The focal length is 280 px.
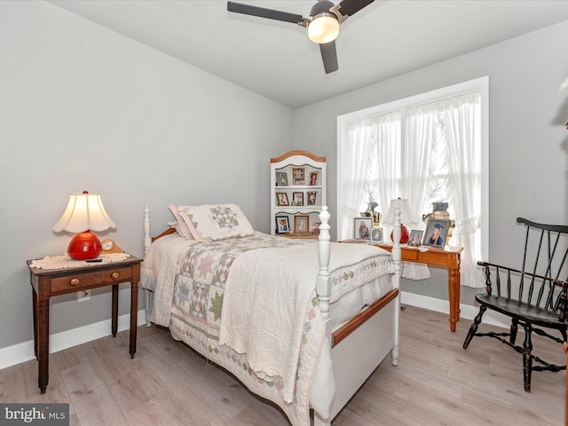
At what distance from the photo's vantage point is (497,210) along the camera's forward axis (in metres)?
2.72

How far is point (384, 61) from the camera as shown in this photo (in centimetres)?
302

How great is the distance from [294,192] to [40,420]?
3.24 m

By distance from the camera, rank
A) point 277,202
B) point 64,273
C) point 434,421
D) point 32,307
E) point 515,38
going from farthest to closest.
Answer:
point 277,202
point 515,38
point 32,307
point 64,273
point 434,421

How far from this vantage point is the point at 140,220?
2.73 metres

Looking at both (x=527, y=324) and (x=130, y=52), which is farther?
(x=130, y=52)

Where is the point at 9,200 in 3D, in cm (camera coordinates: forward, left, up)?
(203, 201, 9)

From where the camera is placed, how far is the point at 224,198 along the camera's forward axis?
11.4 ft

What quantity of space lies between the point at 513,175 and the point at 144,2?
11.6 feet

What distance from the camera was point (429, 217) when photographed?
9.92ft

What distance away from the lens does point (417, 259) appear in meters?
2.78

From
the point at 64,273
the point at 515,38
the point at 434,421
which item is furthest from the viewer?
the point at 515,38

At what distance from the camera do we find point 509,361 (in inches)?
82.8

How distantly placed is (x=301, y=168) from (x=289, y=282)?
9.02 feet

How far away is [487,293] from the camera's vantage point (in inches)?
88.7

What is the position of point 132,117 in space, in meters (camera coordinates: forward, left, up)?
(2.65, 1.45, 0.91)

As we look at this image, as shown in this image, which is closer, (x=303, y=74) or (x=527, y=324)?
(x=527, y=324)

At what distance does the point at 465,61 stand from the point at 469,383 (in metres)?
2.97

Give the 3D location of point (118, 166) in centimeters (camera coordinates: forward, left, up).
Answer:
(257, 153, 43)

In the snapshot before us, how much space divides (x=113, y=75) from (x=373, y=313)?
2924 millimetres

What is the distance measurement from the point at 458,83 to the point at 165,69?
3067mm

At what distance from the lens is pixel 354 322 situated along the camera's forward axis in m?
1.52

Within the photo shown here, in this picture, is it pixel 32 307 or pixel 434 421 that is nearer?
pixel 434 421
